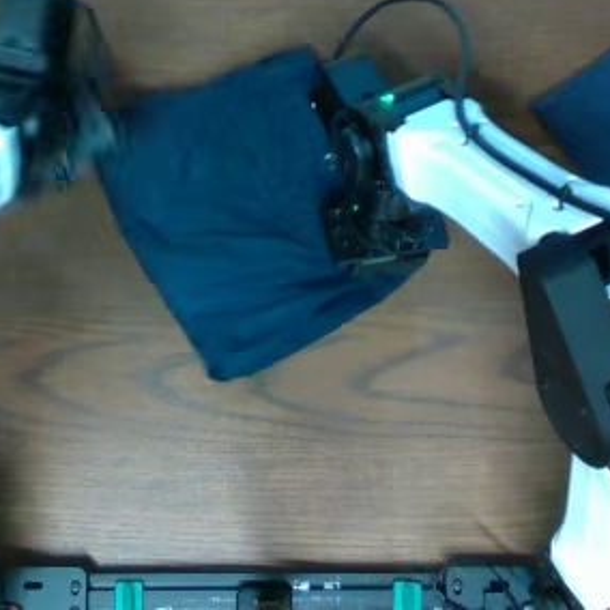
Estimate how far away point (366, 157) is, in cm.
69.1
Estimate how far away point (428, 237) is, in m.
0.842
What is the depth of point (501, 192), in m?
0.567
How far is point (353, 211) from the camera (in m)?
0.833
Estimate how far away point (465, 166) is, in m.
0.601
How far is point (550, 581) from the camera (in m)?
0.709
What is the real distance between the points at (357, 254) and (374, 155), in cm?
16.6
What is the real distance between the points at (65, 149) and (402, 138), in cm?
25.7
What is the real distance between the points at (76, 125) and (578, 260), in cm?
41.3
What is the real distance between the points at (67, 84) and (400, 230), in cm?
29.4
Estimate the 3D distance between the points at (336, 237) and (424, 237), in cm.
7.5
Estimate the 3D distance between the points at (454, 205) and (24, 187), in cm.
34.5
